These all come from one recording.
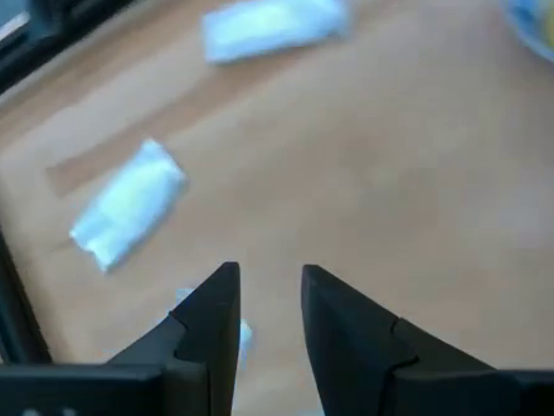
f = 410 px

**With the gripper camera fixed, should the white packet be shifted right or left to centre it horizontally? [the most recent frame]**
right

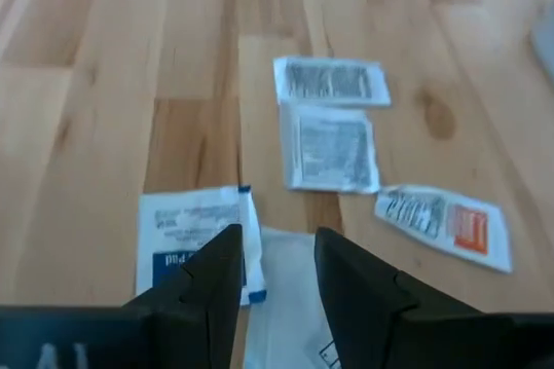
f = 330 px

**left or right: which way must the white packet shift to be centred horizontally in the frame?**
left

